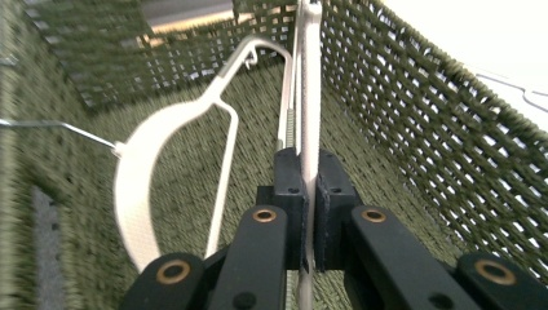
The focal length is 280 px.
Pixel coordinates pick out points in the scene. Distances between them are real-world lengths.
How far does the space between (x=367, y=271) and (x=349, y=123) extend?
25.0 centimetres

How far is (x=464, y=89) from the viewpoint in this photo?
18.1 cm

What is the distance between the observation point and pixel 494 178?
0.613 feet

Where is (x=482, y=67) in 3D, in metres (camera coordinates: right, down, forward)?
(0.284, -0.119, 0.378)

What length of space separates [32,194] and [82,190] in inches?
2.59

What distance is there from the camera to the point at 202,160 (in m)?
0.263

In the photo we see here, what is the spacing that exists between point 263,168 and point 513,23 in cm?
49.0

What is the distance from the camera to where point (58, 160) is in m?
0.170

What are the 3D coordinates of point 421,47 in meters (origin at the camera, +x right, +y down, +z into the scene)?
(0.105, -0.077, 0.199)

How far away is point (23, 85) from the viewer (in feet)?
0.519

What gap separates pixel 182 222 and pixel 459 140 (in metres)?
0.220

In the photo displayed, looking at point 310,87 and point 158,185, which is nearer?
point 310,87

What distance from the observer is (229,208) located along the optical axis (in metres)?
0.239

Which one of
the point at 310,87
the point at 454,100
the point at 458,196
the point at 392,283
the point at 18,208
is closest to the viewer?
the point at 392,283

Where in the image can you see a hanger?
(310, 97)

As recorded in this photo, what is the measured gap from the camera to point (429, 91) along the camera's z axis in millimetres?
205

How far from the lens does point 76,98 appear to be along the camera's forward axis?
255 millimetres

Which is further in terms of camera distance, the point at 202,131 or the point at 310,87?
the point at 202,131
